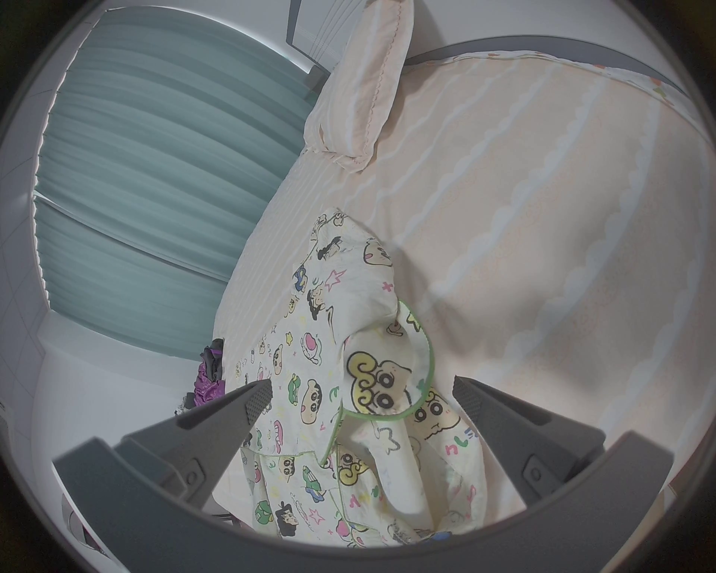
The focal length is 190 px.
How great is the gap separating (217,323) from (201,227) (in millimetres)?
758

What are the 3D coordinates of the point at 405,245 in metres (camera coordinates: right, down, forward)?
(0.051, -0.044, 0.197)

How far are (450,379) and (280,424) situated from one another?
0.267m

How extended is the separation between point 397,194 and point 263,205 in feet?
4.629

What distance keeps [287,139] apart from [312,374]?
151.0 cm

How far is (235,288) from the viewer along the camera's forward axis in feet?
3.113

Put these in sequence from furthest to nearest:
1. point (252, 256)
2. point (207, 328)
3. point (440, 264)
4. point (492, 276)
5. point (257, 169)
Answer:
point (207, 328) → point (257, 169) → point (252, 256) → point (440, 264) → point (492, 276)

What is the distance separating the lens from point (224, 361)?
68.9 centimetres

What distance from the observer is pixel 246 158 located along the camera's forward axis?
1.058 m

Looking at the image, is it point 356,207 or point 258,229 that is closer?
point 356,207

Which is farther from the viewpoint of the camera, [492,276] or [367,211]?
[367,211]

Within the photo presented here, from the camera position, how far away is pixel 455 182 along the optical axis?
0.172 meters

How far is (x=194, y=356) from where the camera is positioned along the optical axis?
2.014 m

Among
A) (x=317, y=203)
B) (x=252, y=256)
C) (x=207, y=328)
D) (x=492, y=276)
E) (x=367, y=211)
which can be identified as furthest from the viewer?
(x=207, y=328)

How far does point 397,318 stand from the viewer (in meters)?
0.129

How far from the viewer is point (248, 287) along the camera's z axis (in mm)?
675

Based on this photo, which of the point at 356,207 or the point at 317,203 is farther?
the point at 317,203

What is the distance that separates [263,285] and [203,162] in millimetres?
1219

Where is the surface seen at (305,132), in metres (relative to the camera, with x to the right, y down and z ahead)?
(-0.211, -0.627, 0.639)

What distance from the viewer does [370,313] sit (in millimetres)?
127

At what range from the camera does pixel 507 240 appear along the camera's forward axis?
123 mm

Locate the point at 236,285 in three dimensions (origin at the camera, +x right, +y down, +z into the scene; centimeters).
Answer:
(-64.9, -1.1, 93.5)

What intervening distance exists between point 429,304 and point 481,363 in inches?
2.43
